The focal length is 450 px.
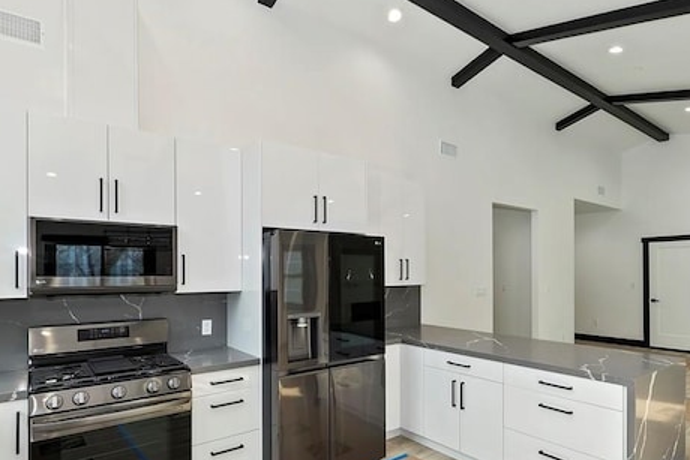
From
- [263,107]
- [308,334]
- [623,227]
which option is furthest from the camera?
[623,227]

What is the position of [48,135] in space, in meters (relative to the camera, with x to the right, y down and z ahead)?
(-1.60, -0.50, 2.63)

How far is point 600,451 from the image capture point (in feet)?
7.56

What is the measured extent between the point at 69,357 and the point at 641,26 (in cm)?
543

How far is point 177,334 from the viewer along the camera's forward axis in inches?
128

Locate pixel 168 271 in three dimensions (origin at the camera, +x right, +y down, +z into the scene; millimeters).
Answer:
(-1103, 276, 2922)

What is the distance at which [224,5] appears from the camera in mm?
3724

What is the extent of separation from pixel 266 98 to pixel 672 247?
301 inches

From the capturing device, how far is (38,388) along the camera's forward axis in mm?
2277

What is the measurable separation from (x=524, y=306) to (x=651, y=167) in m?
3.98

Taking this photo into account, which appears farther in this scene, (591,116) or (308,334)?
(591,116)

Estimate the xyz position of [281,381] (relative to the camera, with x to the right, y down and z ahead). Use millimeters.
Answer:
(-405, 987, 2869)

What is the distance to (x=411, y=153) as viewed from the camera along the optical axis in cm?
490

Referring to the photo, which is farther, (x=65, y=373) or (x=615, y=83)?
(x=615, y=83)

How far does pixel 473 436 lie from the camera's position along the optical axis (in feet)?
10.0

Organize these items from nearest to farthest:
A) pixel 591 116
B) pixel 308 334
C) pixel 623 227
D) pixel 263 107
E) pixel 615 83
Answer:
1. pixel 308 334
2. pixel 263 107
3. pixel 615 83
4. pixel 591 116
5. pixel 623 227

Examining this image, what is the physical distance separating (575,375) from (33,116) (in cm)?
333

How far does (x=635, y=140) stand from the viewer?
7849 mm

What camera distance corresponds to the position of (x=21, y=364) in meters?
2.76

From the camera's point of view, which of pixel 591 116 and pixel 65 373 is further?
pixel 591 116

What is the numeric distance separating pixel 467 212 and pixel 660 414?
332cm

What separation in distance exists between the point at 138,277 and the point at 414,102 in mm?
3413

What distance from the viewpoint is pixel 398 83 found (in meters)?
4.85
